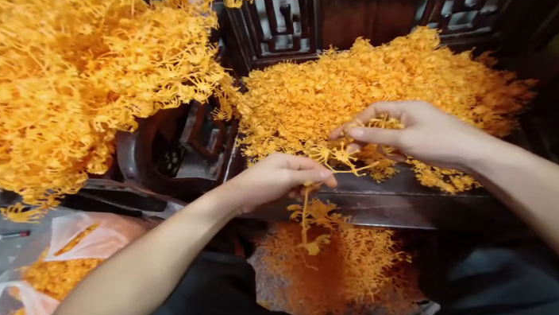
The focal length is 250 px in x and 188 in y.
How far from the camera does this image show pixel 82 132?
0.25 m

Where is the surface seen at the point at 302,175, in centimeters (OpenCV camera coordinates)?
(2.3, 2.6, 26.3)

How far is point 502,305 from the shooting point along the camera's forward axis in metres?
0.26

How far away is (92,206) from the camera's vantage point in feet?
2.73

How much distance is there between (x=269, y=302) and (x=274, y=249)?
189mm

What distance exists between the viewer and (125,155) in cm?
28.5

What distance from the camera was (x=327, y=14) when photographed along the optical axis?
0.52 metres

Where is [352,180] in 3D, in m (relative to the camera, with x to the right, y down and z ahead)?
(0.164, 0.071, 0.565)

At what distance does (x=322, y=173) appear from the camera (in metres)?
0.28

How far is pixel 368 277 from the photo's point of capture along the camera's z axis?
1.613 feet

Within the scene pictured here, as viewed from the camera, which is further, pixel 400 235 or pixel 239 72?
pixel 239 72

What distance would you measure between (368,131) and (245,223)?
0.53 m

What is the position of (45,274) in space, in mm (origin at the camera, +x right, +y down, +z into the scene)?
(-529, 350, 512)

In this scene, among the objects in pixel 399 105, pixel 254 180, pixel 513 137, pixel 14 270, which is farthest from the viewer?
pixel 14 270

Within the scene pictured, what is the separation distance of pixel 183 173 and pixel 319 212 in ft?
2.37

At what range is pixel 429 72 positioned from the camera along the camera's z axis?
0.47 metres

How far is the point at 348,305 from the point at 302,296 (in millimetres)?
112

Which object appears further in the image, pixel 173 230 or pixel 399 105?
pixel 399 105

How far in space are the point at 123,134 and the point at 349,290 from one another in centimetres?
58.8

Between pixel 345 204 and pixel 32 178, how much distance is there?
0.44 meters

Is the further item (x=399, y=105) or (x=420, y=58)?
(x=420, y=58)

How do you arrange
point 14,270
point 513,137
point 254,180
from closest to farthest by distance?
1. point 254,180
2. point 513,137
3. point 14,270

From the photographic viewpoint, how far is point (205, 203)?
9.64 inches
